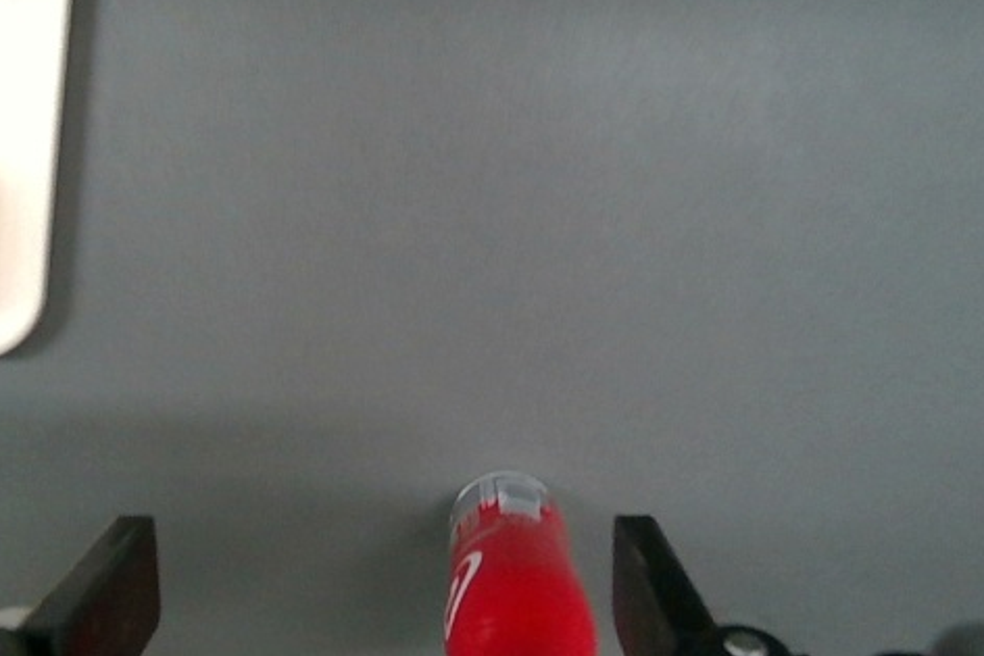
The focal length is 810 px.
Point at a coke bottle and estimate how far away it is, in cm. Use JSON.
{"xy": [518, 615], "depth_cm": 26.5}
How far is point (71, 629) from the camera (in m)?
0.108
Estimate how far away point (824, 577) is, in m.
0.374
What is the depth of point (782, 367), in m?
0.371
